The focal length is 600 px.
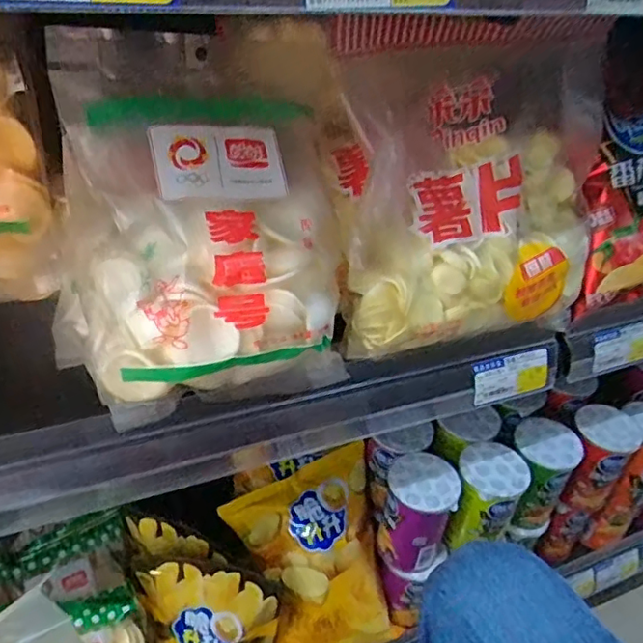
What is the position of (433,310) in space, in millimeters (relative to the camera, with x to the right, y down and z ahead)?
(82, -8, 433)

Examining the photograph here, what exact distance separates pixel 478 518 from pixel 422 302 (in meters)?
0.28

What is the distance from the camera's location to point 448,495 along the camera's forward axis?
1.854 feet

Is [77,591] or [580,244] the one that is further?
[77,591]

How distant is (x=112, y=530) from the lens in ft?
1.97

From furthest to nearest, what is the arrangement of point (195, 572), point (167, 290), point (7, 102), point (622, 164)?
1. point (195, 572)
2. point (622, 164)
3. point (7, 102)
4. point (167, 290)

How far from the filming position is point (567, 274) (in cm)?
46.6

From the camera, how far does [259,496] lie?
60.3 cm

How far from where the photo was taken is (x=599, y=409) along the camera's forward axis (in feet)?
2.20

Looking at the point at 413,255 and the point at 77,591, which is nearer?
the point at 413,255

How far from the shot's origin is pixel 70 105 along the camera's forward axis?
365mm

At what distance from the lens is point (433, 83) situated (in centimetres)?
42.0

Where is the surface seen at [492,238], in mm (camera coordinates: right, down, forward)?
(124, -60, 430)

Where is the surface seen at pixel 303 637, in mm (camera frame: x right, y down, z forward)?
(-18, 314, 592)

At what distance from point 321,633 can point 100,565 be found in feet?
0.78

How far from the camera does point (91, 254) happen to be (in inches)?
15.35

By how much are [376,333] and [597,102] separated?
225 mm

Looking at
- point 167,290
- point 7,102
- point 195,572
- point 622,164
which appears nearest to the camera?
point 167,290

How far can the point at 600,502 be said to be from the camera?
0.69 meters

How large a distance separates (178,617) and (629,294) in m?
0.51

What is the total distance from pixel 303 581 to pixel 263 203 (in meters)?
0.39

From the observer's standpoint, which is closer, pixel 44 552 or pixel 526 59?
pixel 526 59

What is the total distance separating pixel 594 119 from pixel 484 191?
0.10 meters
